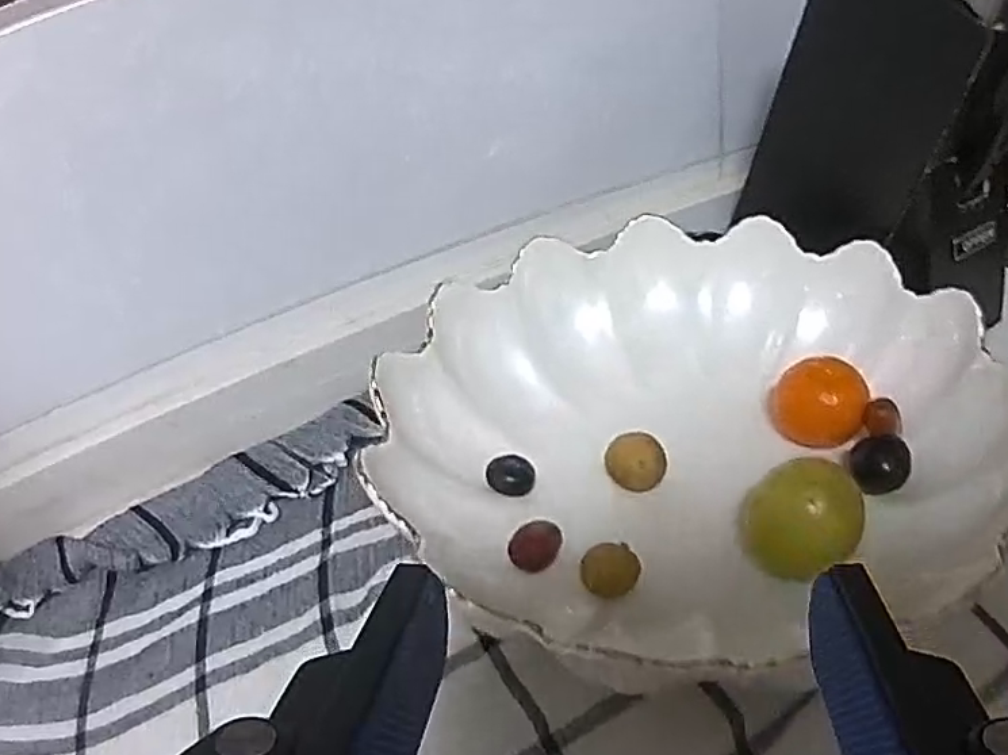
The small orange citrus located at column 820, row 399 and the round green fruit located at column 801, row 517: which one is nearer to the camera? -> the round green fruit
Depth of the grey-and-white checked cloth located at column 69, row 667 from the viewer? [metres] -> 0.296 metres
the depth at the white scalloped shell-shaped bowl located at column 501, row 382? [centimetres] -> 40.6 centimetres
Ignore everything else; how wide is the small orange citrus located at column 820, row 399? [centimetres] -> 4.7 centimetres
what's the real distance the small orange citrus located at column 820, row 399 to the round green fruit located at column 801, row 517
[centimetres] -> 8.1 centimetres
